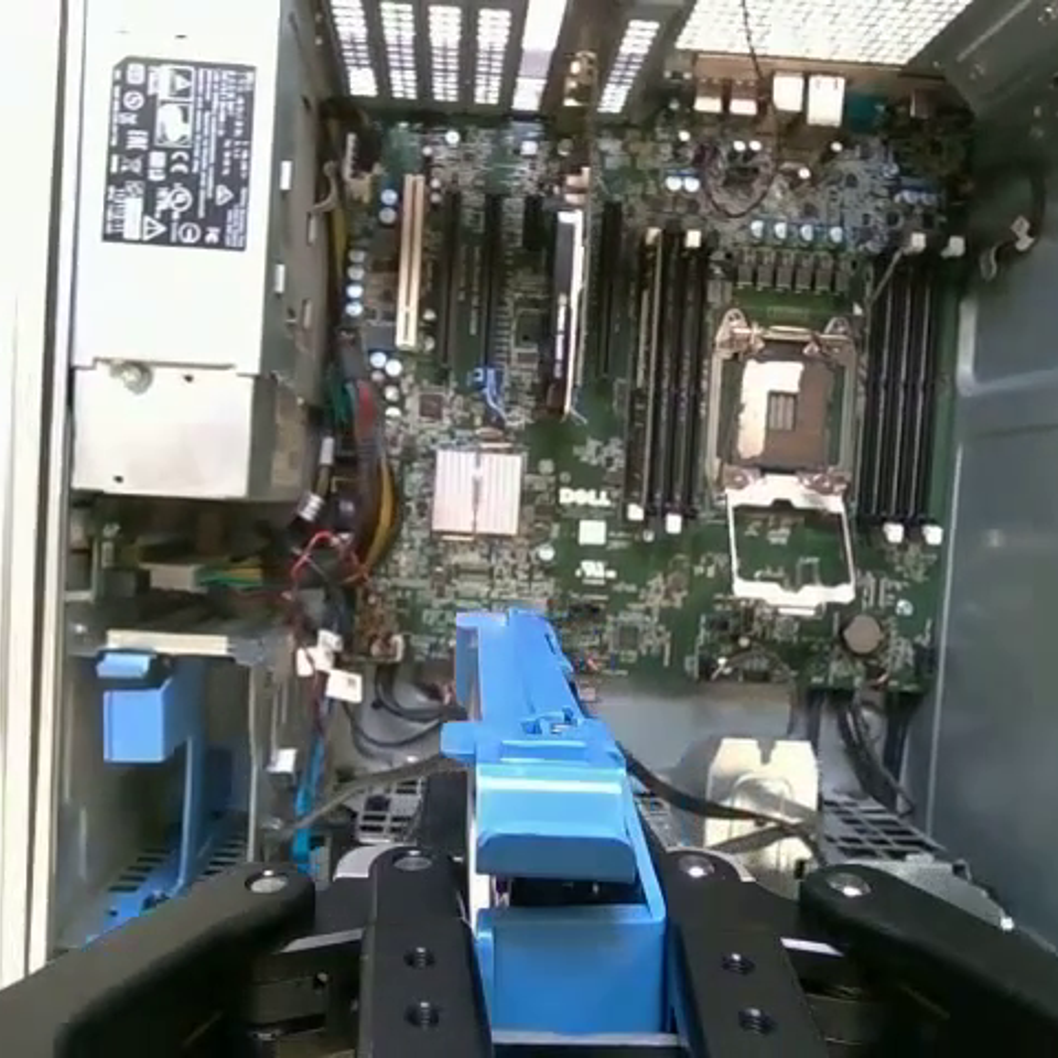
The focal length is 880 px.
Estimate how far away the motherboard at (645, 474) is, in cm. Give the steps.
Real size ≈ 29.5 cm
Opposite edges: (639, 678), (657, 116)
Size in pixels = √((657 - 639)² + (678 - 116)²) = 562 px
Depth = focal length × real size / size in pixels = 880 × 29.5 / 562 = 46.2 cm
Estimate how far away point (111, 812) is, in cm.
37.5
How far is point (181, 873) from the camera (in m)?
0.363
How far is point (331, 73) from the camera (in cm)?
41.0
